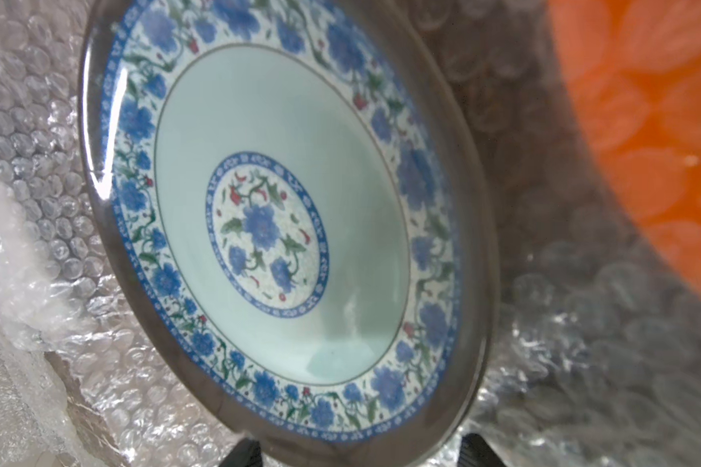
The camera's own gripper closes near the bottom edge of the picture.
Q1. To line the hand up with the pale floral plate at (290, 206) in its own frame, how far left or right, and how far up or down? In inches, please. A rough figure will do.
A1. left: 1, then up: 2

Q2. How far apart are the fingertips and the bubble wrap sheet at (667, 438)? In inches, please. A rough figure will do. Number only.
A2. 3

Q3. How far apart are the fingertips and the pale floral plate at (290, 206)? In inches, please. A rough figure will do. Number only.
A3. 3

